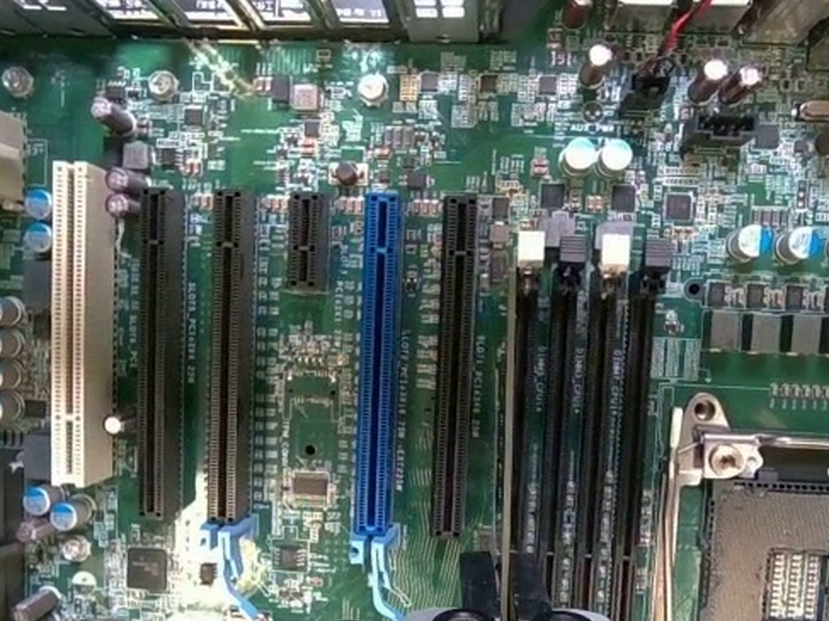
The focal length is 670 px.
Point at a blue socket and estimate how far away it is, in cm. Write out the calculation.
Position in the image: (380, 361)
Opposite edges: (372, 539), (385, 192)
Size in the image = sqrt((385 - 372)^2 + (539 - 192)^2) = 347 px
Physical size ≈ 9.0 cm
Depth = focal length * physical size / size in the image = 670 * 9.0 / 347 = 17.4 cm
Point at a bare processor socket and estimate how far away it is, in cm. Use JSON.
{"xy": [795, 564], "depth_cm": 18.0}
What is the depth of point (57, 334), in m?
0.173
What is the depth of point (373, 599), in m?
0.172
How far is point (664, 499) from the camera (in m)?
0.172
